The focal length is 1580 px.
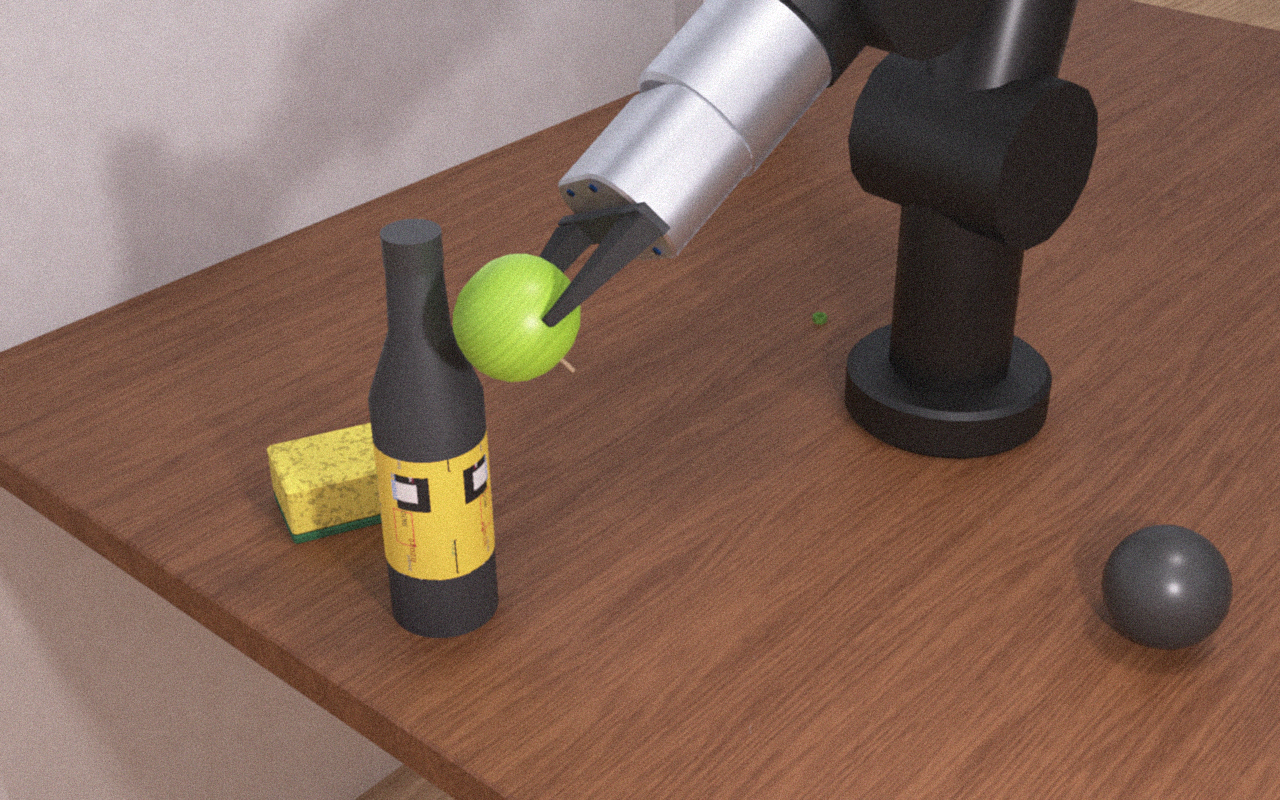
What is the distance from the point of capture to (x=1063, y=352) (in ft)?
3.712

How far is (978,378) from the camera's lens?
1.014 meters

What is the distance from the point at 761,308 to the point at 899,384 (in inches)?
7.64

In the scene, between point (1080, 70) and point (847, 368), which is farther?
point (1080, 70)

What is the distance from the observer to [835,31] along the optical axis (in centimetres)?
77.2

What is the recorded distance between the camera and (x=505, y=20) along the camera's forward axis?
1427mm

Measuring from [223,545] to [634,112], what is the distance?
14.86 inches

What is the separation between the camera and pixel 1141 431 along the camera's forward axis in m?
1.040

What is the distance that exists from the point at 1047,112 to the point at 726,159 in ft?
0.849

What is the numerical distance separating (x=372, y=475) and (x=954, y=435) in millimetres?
365

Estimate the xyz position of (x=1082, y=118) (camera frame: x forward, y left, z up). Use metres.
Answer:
(0.940, -0.264, 0.168)

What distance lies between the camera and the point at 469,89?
1.422 meters

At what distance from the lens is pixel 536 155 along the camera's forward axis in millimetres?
1459

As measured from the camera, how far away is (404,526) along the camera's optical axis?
0.830 m

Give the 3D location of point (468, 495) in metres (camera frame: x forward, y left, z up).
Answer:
(0.827, 0.090, -0.050)

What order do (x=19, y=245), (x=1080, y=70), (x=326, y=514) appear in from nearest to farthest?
(x=326, y=514) < (x=19, y=245) < (x=1080, y=70)

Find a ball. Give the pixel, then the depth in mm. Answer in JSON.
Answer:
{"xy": [1167, 587], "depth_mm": 812}

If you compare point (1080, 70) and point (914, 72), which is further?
point (1080, 70)

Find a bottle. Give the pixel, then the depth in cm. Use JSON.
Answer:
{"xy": [430, 448], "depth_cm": 80.2}
